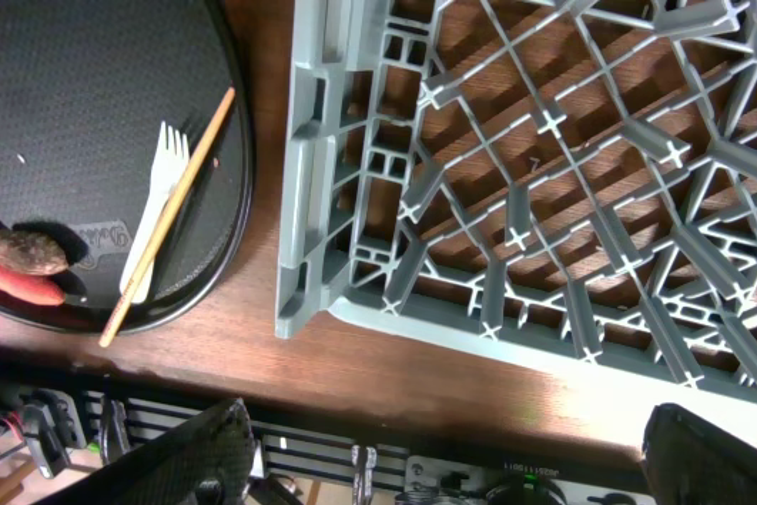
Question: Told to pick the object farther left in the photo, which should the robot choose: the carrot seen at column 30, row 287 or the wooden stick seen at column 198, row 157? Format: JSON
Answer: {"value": "the carrot"}

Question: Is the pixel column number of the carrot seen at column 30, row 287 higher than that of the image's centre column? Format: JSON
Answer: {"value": "no"}

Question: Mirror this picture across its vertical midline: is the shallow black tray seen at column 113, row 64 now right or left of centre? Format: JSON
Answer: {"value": "right"}

